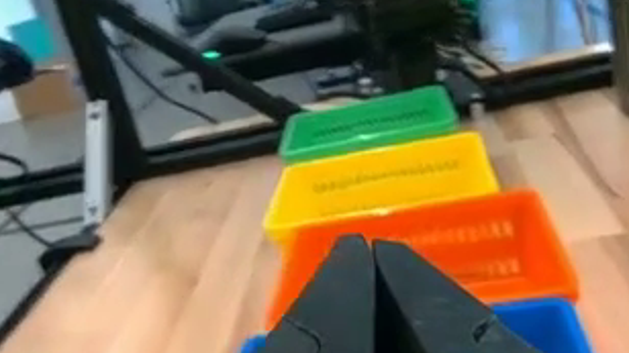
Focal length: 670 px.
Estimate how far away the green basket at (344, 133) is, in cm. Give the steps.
Physical size ≈ 15.6 cm
Edges: (282, 142), (454, 107)
Size in pixels = √((454 - 282)² + (142 - 107)²) = 176 px
Depth = focal length × physical size / size in pixels = 670 × 15.6 / 176 = 59.4 cm
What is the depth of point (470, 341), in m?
0.071
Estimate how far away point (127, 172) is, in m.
0.782
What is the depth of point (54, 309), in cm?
54.0
